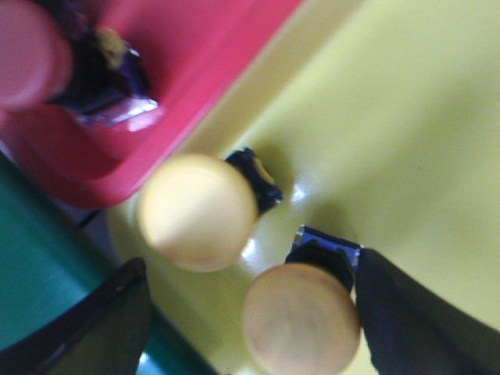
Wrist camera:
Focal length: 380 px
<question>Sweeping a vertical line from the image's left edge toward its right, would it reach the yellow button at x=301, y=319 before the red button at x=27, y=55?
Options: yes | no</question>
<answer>no</answer>
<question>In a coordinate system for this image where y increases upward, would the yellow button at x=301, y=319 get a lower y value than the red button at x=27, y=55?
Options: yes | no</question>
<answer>yes</answer>
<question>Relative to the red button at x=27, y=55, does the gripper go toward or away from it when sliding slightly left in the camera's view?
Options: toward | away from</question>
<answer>toward</answer>
